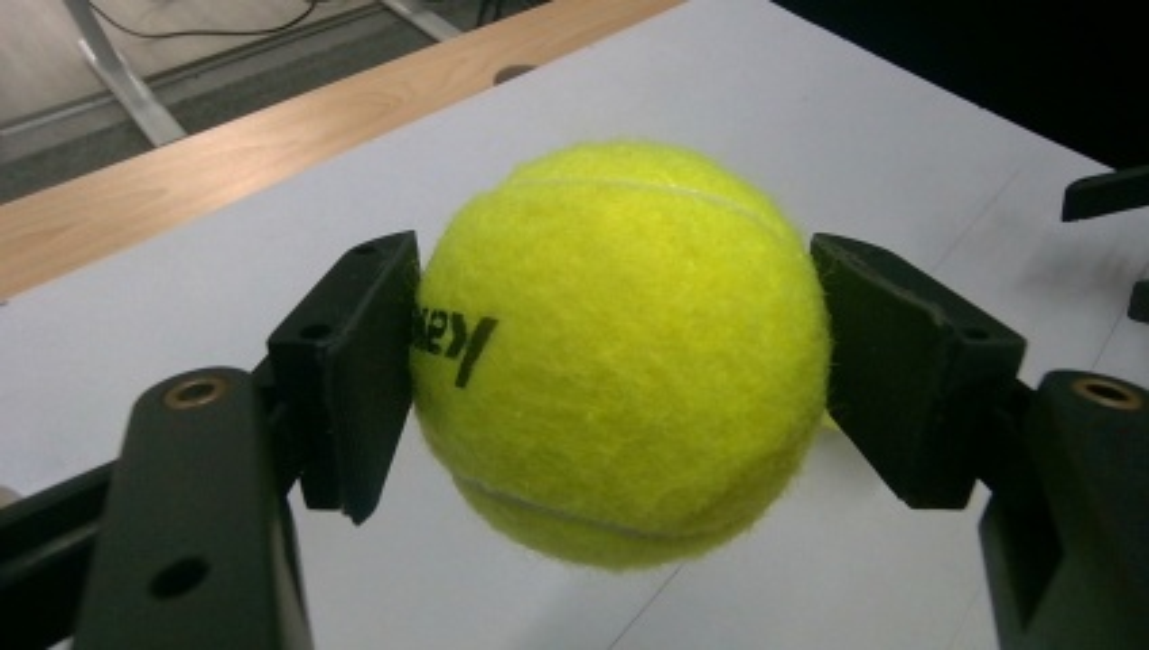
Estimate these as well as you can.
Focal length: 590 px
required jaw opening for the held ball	2.5 inches
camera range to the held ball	3.1 inches
